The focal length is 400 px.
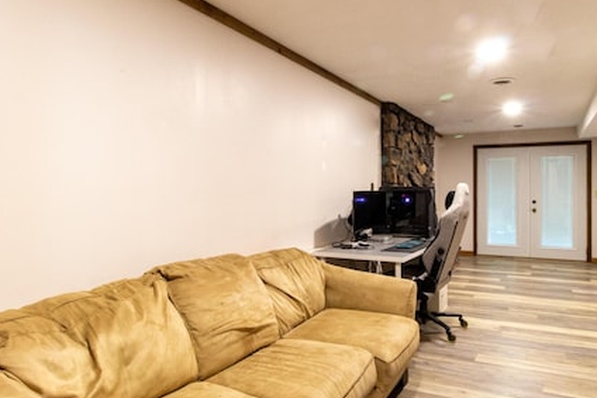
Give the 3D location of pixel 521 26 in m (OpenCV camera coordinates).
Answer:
(1.43, -1.11, 2.38)

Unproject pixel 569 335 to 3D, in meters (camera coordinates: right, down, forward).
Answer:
(2.28, 1.15, 3.06)

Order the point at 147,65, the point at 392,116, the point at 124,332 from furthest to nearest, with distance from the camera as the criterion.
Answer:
1. the point at 392,116
2. the point at 147,65
3. the point at 124,332

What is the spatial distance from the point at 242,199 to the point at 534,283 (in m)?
4.13

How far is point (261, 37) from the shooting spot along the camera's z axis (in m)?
2.79

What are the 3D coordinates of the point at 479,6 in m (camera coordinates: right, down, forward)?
(1.04, -1.10, 2.17)

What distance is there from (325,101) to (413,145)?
219 cm

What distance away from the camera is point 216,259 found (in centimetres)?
226

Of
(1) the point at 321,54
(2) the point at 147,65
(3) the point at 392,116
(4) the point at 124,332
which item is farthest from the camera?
(3) the point at 392,116

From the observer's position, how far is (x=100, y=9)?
1929 millimetres

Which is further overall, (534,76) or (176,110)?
(534,76)

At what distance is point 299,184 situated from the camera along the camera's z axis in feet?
10.6

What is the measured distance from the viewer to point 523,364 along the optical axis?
2609mm

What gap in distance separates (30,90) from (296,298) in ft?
5.25

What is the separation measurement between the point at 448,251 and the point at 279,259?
130 centimetres

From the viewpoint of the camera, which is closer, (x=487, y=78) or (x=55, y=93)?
(x=55, y=93)

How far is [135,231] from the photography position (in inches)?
80.8

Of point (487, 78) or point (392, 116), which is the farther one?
point (392, 116)

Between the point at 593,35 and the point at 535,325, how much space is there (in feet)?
7.95

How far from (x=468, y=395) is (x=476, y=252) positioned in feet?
16.7

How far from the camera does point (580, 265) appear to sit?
18.8 feet

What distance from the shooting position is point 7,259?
163 cm

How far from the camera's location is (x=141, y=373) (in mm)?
1574
